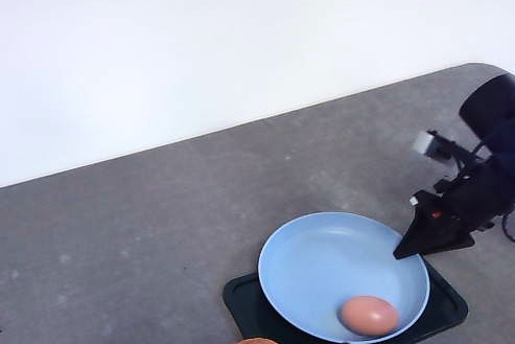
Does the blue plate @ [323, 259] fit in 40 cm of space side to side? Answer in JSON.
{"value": true}
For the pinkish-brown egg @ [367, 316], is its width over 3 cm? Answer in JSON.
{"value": true}
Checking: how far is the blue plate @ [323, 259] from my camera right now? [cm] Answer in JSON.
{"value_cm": 64.9}
